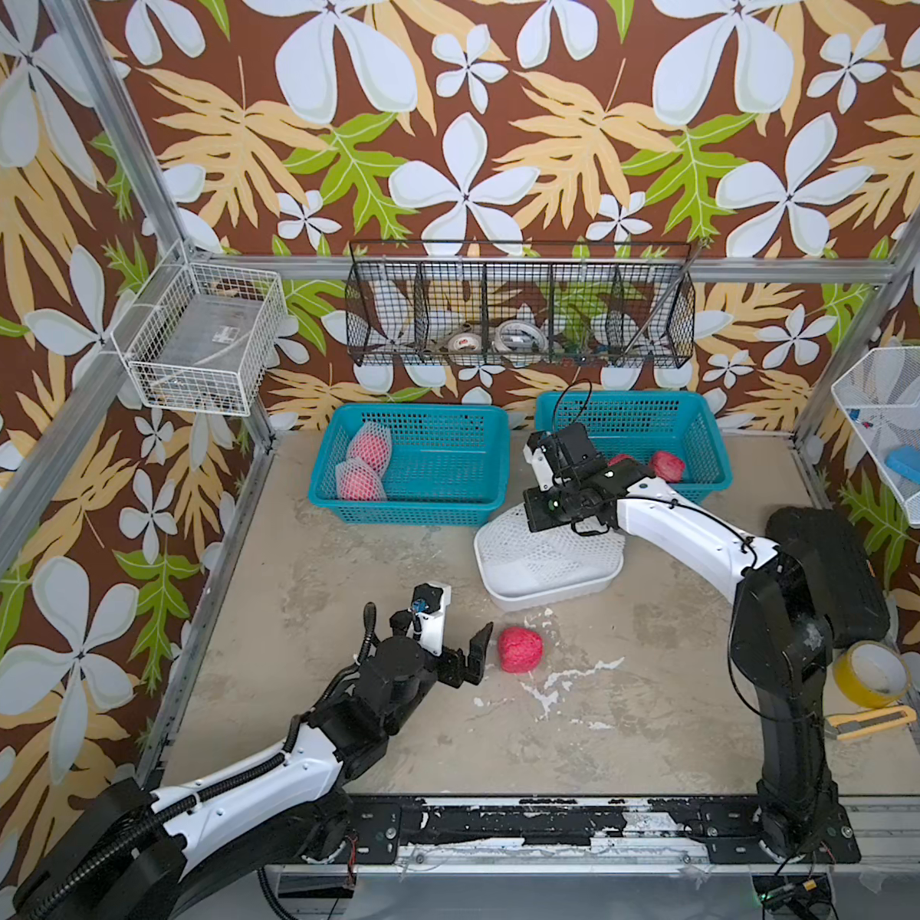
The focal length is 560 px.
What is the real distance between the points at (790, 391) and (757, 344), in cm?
15.6
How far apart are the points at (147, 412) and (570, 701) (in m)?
0.792
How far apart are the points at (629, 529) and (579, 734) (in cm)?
36.3
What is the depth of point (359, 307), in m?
0.982
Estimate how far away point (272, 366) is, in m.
1.143
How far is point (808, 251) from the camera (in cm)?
95.0
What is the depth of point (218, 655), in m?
0.918
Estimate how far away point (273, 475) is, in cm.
117.3
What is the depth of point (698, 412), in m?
1.158
